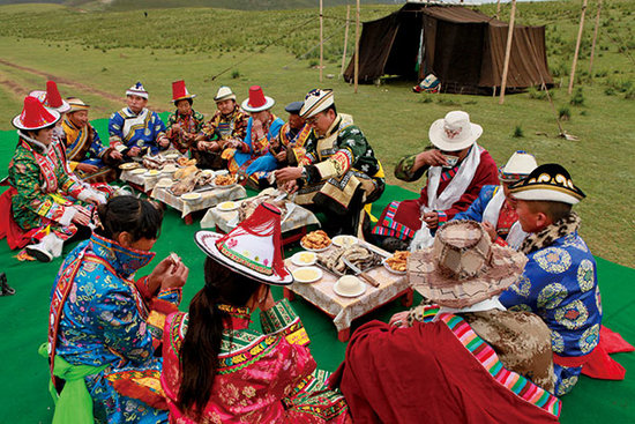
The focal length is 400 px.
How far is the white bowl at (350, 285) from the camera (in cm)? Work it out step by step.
Opposite edges: (333, 286), (366, 286)
Real size ≈ 28.3 cm
Apparent size = 366 - 333 = 33 px
Depth = focal length × real size / apparent size = 400 × 28.3 / 33 = 343.0 cm
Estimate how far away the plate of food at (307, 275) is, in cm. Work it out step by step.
Opposite edges: (292, 274), (322, 273)
Real size ≈ 27.6 cm
Apparent size = √((322 - 292)² + (274 - 273)²) = 30 px
Depth = focal length × real size / apparent size = 400 × 27.6 / 30 = 368.0 cm
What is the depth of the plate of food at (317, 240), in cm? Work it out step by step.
Opposite edges: (300, 241), (331, 241)
Real size ≈ 32.7 cm
Apparent size = 331 - 300 = 31 px
Depth = focal length × real size / apparent size = 400 × 32.7 / 31 = 421.9 cm
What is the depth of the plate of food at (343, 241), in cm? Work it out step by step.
Opposite edges: (331, 241), (357, 241)
Real size ≈ 27.4 cm
Apparent size = 357 - 331 = 26 px
Depth = focal length × real size / apparent size = 400 × 27.4 / 26 = 421.5 cm
